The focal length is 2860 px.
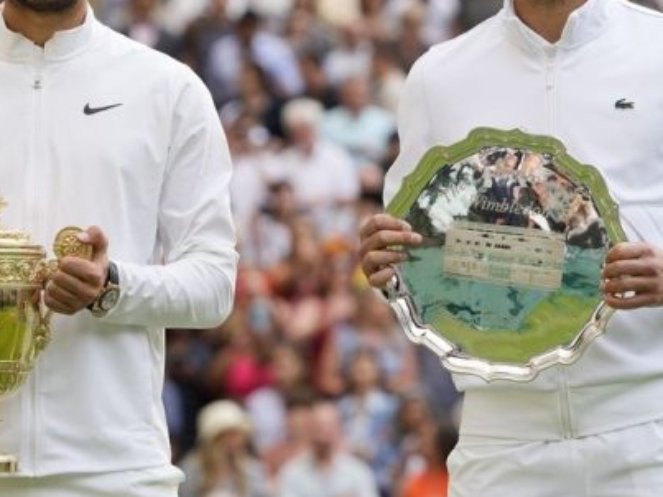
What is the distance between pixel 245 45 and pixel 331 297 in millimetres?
3112

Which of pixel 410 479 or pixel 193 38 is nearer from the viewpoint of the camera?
pixel 410 479

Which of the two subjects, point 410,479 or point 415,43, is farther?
point 415,43

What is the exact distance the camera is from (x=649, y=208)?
6336mm

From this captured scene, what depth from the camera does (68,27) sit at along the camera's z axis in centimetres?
642

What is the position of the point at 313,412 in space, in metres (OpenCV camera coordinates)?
(-0.08, 0.73, 12.77)

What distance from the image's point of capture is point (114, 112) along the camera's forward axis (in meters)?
6.35

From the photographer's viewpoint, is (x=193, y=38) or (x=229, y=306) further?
(x=193, y=38)

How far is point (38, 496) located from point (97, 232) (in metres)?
0.63

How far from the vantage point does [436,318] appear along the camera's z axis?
6.39 m

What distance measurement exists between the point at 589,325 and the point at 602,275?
0.51 feet

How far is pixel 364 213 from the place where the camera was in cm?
1512

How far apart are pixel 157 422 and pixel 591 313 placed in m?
1.00

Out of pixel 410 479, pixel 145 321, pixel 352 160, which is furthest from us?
pixel 352 160

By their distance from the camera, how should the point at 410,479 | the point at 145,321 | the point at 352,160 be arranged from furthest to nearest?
the point at 352,160 > the point at 410,479 > the point at 145,321

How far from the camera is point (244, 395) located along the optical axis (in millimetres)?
13792

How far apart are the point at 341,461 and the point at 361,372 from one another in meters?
0.87

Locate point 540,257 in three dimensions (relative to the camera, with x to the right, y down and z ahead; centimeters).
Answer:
(46, 2, 626)

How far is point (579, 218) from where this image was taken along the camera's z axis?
6.22 meters

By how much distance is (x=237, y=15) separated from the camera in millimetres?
17574

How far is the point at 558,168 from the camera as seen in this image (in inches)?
245

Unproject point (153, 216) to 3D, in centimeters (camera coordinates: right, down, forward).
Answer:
(-40, -7, 638)

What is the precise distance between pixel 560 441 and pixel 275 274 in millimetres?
8599
